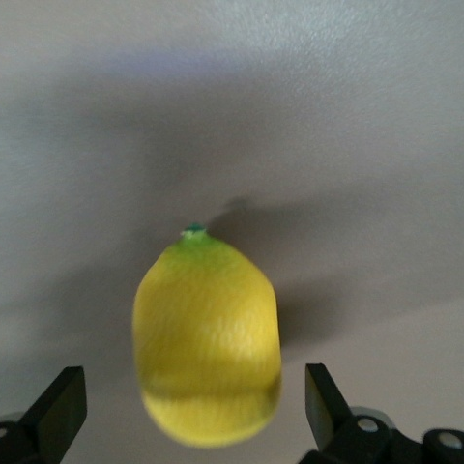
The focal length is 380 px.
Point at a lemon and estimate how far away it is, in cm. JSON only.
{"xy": [204, 314], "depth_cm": 13.1}
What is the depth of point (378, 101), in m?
0.142
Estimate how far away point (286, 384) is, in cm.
20.3
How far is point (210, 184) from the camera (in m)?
0.159
